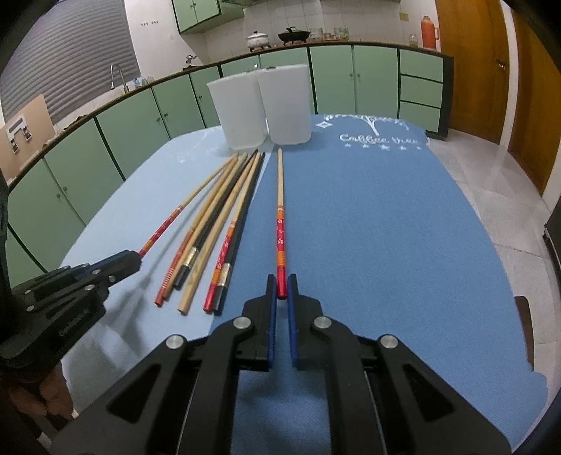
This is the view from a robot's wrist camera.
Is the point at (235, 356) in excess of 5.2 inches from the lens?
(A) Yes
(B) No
B
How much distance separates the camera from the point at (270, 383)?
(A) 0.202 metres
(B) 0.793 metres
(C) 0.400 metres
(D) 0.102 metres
D
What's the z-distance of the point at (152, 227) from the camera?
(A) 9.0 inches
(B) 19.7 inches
A
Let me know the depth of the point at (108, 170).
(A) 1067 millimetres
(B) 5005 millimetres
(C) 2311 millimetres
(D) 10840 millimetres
A
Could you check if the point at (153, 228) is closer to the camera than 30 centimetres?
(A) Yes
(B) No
A
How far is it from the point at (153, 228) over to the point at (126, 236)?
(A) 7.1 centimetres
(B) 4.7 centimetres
B
